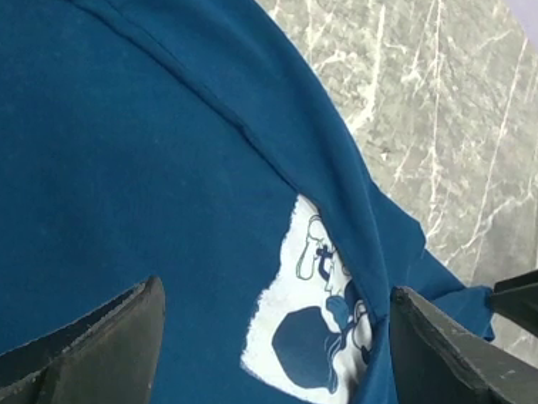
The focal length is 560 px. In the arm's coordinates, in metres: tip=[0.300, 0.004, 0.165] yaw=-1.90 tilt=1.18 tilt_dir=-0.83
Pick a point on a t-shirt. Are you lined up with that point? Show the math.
T-shirt: at (76, 105)
Going straight down, the gripper lands at: (31, 281)
Offset right in the image ≈ 0.017 m
Offset up in the image ≈ 0.083 m
Image right, in the arm's axes = (cos(yaw), sin(yaw)) = (cos(-1.90), sin(-1.90)) = (-0.323, -0.946)
Image up, in the arm's axes = (-sin(yaw), cos(yaw)) = (0.946, -0.323)
Move = offset right × image right + offset up × image up = 0.017 × (-0.323, -0.946) + 0.083 × (0.946, -0.323) = (0.073, -0.043) m
Target = tip + move = (0.300, 0.004) + (0.073, -0.043) = (0.373, -0.039) m
Length of the move = √(0.073² + (-0.043)²) = 0.085 m
Lined up (within 0.02 m)? 0.085 ≥ 0.02, so no
